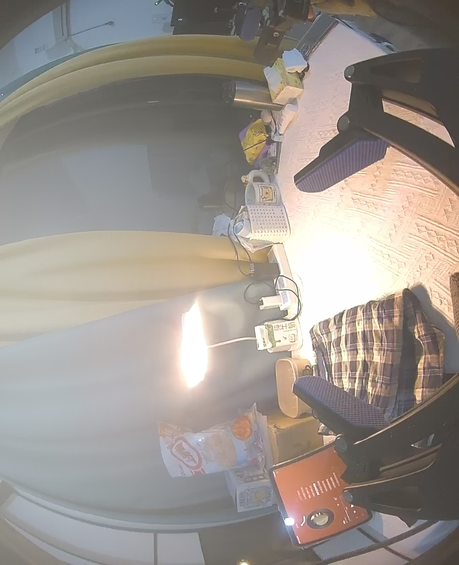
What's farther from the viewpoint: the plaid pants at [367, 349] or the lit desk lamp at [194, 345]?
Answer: the lit desk lamp
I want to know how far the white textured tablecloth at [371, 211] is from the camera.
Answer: 29.9cm
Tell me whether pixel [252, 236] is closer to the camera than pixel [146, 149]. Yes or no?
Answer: yes
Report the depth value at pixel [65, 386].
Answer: 41.2cm
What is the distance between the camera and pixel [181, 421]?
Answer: 53.6cm
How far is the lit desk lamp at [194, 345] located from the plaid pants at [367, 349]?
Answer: 34.7cm
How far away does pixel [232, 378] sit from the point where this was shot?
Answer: 55.6cm
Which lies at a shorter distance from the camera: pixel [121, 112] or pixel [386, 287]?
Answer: pixel [386, 287]
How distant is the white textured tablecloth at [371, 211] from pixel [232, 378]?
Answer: 51.8cm
